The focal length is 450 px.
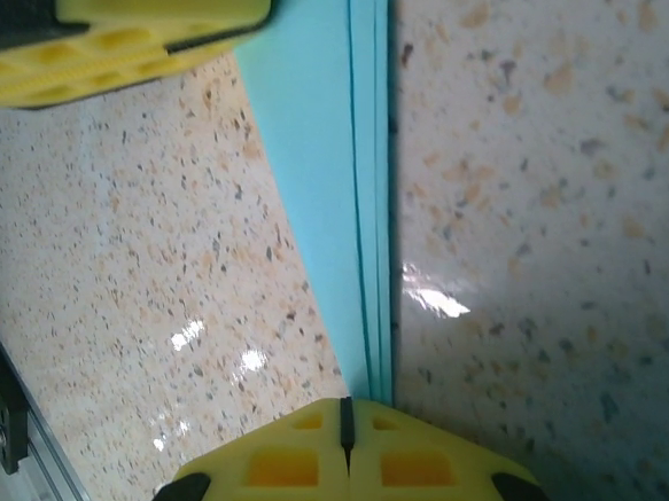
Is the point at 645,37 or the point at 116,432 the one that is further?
the point at 116,432

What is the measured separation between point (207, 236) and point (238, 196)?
18 mm

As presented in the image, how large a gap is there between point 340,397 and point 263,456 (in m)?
0.031

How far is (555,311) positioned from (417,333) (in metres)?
0.025

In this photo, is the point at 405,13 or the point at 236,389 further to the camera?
the point at 236,389

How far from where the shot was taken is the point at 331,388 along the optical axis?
3.90 inches

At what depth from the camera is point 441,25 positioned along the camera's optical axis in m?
0.071

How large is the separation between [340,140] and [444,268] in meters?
0.031

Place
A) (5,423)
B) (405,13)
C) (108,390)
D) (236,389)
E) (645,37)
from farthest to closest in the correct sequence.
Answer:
(5,423) → (108,390) → (236,389) → (405,13) → (645,37)

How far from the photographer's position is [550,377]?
0.067 metres

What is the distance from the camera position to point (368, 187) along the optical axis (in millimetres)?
82

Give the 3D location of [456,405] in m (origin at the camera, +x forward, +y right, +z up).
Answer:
(0.079, 0.022, -0.028)

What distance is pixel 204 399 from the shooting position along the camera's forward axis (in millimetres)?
135

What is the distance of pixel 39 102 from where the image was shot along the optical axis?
10.3cm

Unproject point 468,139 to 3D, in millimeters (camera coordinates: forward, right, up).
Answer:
(71, 21, 18)

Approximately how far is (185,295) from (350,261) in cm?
6.7

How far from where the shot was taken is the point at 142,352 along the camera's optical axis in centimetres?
15.8

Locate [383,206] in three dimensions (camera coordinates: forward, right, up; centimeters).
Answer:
(8.1, 0.9, 0.8)

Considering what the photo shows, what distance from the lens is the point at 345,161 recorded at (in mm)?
84

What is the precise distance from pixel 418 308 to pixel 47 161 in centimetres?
18.0

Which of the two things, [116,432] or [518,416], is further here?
[116,432]

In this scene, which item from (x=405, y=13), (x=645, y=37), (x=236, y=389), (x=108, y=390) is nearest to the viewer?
(x=645, y=37)

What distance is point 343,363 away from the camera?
0.305ft
